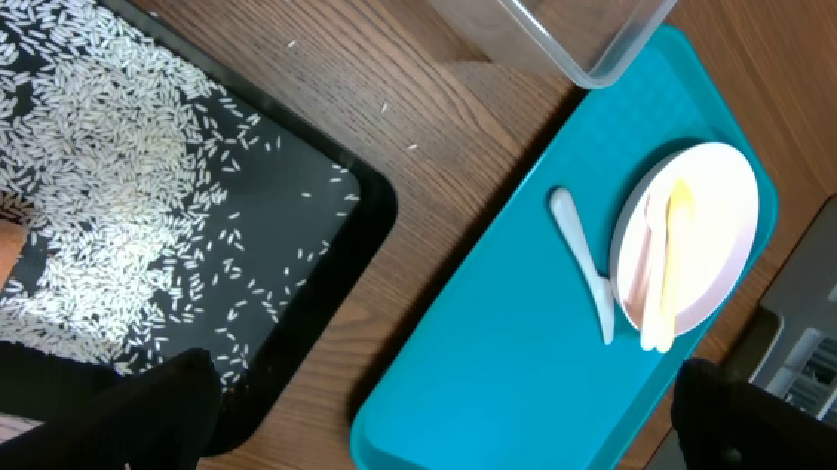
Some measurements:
- how far is the black tray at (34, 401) in front of gripper along the direction its pointing
(in cm) Reply in plain English.
- To be level with the black tray, the gripper must still advance 9.2 cm.
- Forward distance along the approach axis, fingertips to the small white bowl at (710, 165), in cm? Reply in plain English.
- Along the tool axis, the small white bowl at (710, 165) sits beyond the tool tip by 33.2 cm.
- What vertical jog, in the end effector's frame, puts the fingertips in line with the black tray, in cm? Reply in plain English.
- To line the gripper up with the black tray in its own frame, it must move 11.3 cm down.
- How far must I translate sideways so my jaws align with the black tray, in cm? Reply in plain English.
- The left-right offset of the black tray with respect to the end effector is 19.7 cm to the left.
- Must the end effector translate rightward to align with the small white bowl at (710, 165)? Reply YES or NO.
- YES.
